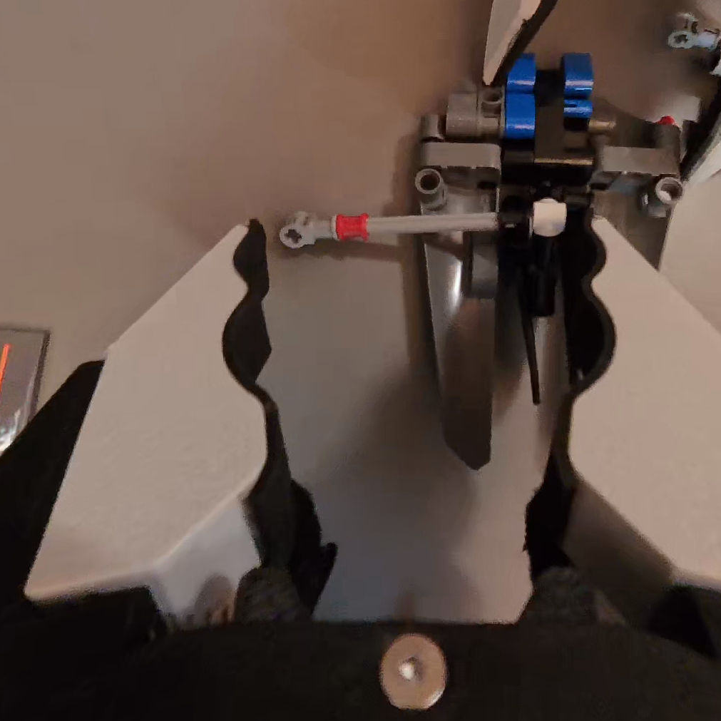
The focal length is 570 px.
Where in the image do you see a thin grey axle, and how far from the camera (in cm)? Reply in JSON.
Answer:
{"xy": [402, 225], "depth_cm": 15.0}

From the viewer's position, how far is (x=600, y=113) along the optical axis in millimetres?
151

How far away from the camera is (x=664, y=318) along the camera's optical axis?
9.2 cm

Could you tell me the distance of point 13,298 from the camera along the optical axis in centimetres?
16.1

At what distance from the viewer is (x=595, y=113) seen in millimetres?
151

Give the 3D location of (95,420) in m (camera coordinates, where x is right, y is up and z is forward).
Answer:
(-0.035, -0.007, 0.084)

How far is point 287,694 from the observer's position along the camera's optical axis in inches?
2.12

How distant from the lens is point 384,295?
166mm

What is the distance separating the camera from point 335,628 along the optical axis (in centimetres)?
5.7

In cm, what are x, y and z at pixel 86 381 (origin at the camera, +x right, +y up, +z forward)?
(-3.9, -0.2, 9.0)

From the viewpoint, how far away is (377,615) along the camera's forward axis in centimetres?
16.8

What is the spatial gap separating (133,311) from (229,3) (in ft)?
0.309

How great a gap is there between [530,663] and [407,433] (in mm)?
114

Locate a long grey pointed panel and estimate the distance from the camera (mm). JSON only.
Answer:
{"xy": [465, 337], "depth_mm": 159}
